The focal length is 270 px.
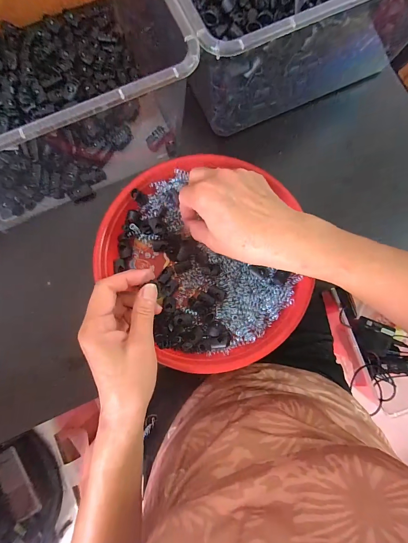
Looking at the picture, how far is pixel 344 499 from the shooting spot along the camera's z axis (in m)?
0.205

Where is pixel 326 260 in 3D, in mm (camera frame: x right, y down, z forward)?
(95, -9, 212)

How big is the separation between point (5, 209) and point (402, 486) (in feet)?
1.532

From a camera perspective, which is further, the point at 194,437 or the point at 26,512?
the point at 26,512

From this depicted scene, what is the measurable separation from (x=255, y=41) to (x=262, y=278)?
209mm

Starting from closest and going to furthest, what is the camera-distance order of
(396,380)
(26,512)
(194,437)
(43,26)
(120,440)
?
(120,440) < (194,437) < (43,26) < (26,512) < (396,380)

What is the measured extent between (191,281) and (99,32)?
367 mm

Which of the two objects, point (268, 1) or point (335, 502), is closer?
point (335, 502)

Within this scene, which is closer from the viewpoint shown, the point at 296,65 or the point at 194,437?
the point at 296,65

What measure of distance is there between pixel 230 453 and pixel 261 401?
2.69 inches

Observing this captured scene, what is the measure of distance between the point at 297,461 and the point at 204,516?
9.3cm

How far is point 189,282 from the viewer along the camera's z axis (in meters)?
0.319

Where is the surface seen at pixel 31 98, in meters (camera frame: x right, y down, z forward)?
(-0.207, -0.207, 0.328)

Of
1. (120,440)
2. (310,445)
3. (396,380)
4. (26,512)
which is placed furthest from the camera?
(396,380)

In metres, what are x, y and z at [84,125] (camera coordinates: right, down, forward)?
(-0.145, -0.178, 0.335)

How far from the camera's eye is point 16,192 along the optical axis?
33.3 centimetres

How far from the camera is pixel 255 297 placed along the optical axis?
307 mm

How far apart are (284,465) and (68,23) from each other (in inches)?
22.98

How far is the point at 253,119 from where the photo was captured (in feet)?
1.124

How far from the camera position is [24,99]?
1.078 ft

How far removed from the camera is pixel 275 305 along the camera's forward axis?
304mm

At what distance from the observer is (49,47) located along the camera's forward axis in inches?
14.04

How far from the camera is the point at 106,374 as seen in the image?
0.229 meters
